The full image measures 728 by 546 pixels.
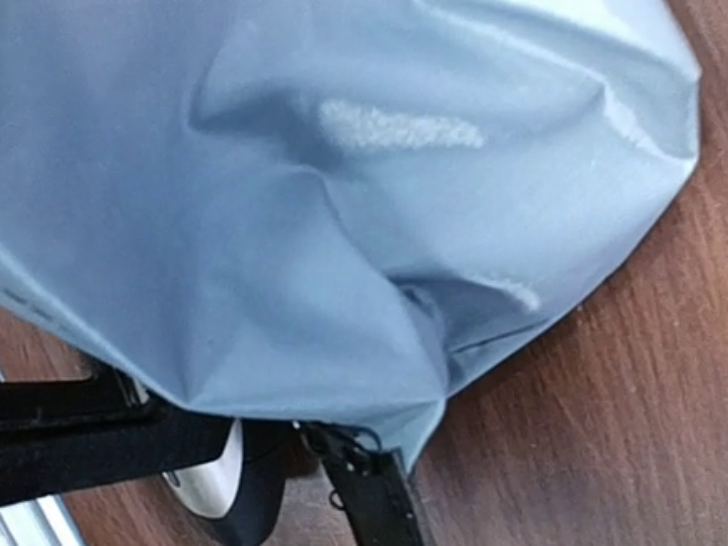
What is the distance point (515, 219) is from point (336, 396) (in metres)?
0.04

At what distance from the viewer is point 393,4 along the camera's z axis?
95mm

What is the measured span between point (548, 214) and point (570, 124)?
17mm

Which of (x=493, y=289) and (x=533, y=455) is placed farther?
(x=533, y=455)

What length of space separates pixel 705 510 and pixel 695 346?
0.04 meters

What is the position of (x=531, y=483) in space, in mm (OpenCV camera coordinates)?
(41, 50, 126)

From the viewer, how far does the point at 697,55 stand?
0.10 m

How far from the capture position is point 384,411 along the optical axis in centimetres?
8.2

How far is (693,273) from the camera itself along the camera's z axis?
11.1 cm

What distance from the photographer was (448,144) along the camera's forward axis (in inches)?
3.79

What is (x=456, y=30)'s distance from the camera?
3.74 inches

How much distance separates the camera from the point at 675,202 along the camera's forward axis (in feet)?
0.36

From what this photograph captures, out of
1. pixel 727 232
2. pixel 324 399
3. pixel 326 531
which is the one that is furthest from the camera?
pixel 326 531

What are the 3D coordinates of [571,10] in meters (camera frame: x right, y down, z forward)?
(0.038, -0.048, 0.091)

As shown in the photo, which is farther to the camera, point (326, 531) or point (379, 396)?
point (326, 531)

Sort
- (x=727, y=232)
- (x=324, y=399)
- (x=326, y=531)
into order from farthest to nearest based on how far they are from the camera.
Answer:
(x=326, y=531) > (x=727, y=232) > (x=324, y=399)

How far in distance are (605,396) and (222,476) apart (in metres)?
0.09

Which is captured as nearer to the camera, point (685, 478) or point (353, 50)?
point (353, 50)

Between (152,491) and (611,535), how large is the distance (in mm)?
132

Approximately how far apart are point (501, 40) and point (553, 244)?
0.123 ft

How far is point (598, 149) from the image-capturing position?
0.09 m

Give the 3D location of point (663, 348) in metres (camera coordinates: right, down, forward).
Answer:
(0.067, 0.016, 0.115)

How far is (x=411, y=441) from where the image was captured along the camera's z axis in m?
0.08
